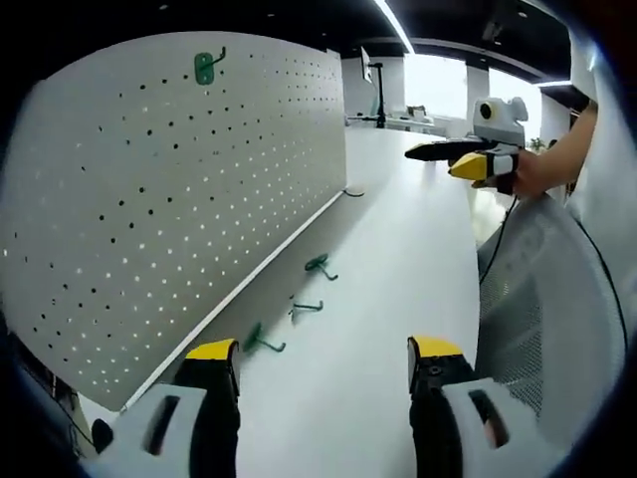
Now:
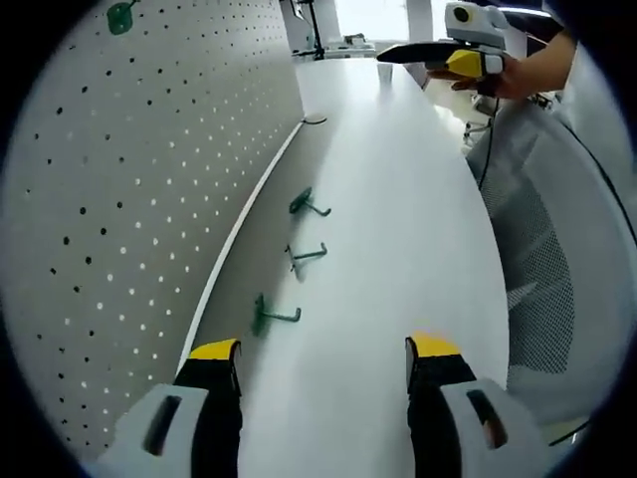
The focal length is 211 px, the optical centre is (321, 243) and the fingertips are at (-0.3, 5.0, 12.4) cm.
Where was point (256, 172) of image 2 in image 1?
[285, 231]
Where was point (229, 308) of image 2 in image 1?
[230, 327]
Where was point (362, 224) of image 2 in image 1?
[361, 294]
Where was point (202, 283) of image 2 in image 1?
[206, 311]
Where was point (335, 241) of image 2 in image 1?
[335, 301]
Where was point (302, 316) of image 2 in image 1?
[285, 349]
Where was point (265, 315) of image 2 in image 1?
[257, 340]
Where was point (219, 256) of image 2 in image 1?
[227, 296]
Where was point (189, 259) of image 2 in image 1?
[202, 290]
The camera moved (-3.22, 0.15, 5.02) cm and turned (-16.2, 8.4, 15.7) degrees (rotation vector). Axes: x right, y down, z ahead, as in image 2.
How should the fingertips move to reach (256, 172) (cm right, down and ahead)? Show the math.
In image 1: (285, 231)
Lens distortion: too large to triangulate
Estimated depth ≈ 30.6 cm
Right of the camera ≈ -10.2 cm
Down from the camera ≈ -11.0 cm
Offset = (right, down, depth) − fingertips = (-10.2, -11.0, 30.6) − (-0.3, 5.0, 12.4) = (-9.9, -16.0, 18.2) cm
Is that point where the fingertips would close? no
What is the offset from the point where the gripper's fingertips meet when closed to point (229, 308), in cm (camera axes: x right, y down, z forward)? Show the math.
In image 1: (230, 327)
Lens distortion: too large to triangulate
Estimated depth ≈ 21.3 cm
Right of the camera ≈ -10.3 cm
Down from the camera ≈ 7.3 cm
Offset = (right, down, depth) − fingertips = (-10.3, 7.3, 21.3) − (-0.3, 5.0, 12.4) = (-10.0, 2.3, 8.9) cm
Is that point where the fingertips would close? no
